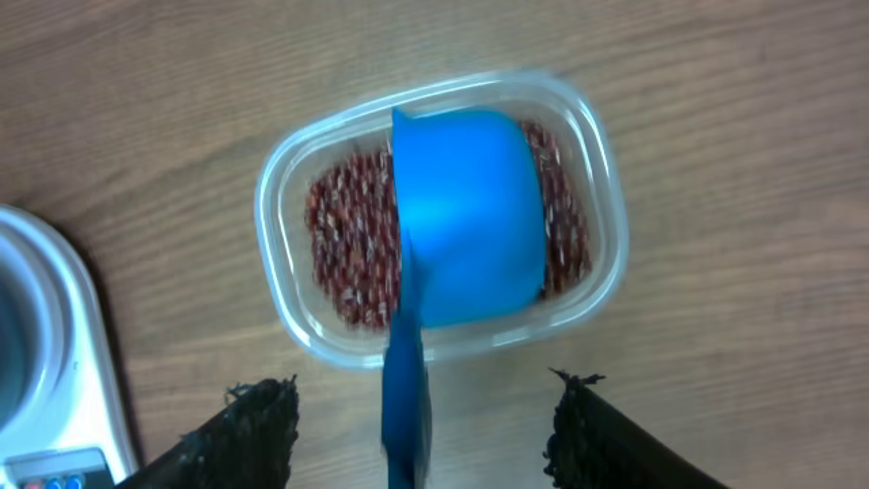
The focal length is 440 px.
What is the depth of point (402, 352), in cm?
9.4
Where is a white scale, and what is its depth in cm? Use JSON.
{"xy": [64, 435], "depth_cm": 26.8}
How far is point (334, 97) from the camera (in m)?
0.268
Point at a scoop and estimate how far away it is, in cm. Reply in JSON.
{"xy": [469, 201], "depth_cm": 14.1}
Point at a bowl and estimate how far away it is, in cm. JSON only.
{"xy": [526, 94], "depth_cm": 19.4}
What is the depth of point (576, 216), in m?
0.208
